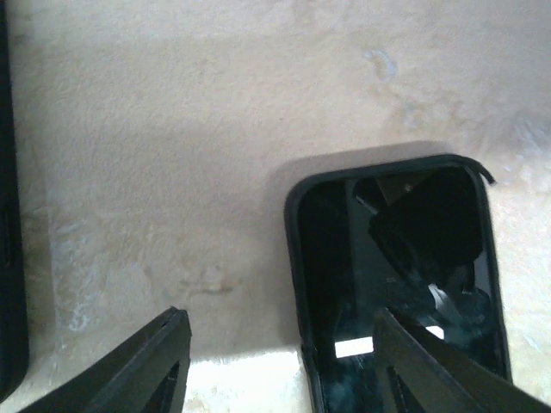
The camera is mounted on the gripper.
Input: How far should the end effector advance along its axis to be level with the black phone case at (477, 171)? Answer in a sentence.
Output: The gripper's remaining advance to be level with the black phone case at (477, 171) is 4.7 cm.
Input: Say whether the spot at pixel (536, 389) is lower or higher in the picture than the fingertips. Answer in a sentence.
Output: The spot at pixel (536, 389) is lower in the picture.
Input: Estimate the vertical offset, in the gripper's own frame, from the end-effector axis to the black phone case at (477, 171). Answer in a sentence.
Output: For the arm to point straight at the black phone case at (477, 171), its up/down shift in the tool frame is 3.0 cm up.
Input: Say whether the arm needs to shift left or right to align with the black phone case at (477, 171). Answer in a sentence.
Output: Relative to the gripper, the black phone case at (477, 171) is on the right.
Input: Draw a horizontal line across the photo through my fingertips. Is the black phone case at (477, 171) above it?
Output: Yes.
